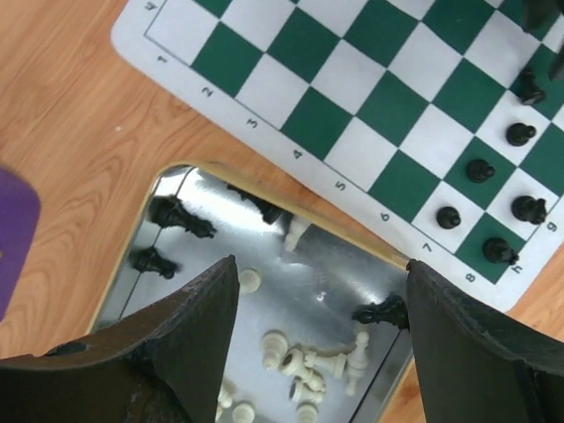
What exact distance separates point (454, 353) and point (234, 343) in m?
0.238

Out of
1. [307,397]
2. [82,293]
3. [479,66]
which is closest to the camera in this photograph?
[479,66]

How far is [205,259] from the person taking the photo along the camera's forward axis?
0.308 m

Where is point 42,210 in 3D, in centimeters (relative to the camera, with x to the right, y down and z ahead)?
(-17.0, -0.1, 32.3)

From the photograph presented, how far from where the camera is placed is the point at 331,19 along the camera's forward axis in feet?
0.934

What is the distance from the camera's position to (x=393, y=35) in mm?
280

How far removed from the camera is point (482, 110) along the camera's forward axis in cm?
27.7

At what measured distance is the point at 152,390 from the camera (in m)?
0.076

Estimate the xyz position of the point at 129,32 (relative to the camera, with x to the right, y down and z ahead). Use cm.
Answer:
(-10.2, -12.1, 30.3)

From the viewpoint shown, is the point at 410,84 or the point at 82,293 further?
the point at 82,293

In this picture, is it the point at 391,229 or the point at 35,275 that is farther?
the point at 35,275

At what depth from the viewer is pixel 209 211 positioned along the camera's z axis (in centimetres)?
30.4

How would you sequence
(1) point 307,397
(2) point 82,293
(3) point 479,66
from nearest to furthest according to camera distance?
(3) point 479,66
(1) point 307,397
(2) point 82,293

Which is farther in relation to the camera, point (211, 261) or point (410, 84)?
point (211, 261)

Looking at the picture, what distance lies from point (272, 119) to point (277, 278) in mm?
110

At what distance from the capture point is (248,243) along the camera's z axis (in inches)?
11.90

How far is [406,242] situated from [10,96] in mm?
293

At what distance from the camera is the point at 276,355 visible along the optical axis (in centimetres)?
28.7

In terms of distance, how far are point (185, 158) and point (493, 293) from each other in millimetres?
235

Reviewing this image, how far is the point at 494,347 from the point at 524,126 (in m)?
0.242

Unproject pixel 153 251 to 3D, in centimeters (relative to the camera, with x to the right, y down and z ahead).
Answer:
(-8.9, 2.8, 30.9)

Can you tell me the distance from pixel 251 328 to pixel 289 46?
0.196 m

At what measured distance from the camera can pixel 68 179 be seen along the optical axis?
318 millimetres
